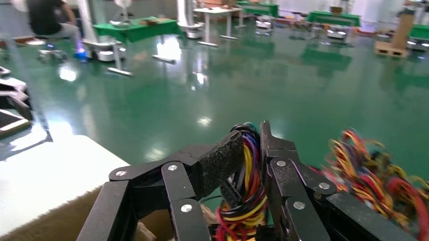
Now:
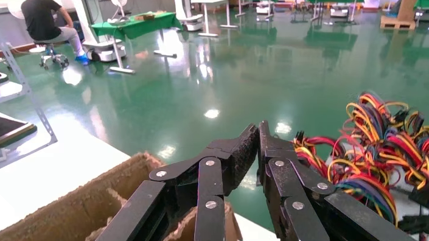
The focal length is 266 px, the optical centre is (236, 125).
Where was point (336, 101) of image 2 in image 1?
[327, 118]
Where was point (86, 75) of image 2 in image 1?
[83, 73]
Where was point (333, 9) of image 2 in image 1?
[330, 30]
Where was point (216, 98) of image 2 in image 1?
[210, 106]
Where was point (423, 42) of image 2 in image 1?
[413, 70]
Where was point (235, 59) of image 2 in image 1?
[232, 70]
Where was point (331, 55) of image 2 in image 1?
[326, 74]
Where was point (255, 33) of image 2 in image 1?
[254, 46]
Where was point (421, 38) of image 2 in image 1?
[411, 66]
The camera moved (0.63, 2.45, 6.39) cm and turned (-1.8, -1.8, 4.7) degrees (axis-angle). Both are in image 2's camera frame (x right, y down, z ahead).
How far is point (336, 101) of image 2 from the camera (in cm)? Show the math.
Same point in image 1: (327, 118)
Lens distortion: small
With the camera's turn undone = (327, 118) rotated by (1.8, 1.8, -4.7) degrees = (335, 102)
Disparity in x = 335 − 336 = -1 px, too small to triangulate
Depth by eye ≈ 291.5 cm
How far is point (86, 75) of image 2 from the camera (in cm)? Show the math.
Same point in image 1: (83, 73)
Lens distortion: small
With the camera's turn undone = (83, 73) rotated by (1.8, 1.8, -4.7) degrees = (89, 78)
Disparity in x = 89 − 86 = 3 px, too small to triangulate
Depth by eye ≈ 395.9 cm
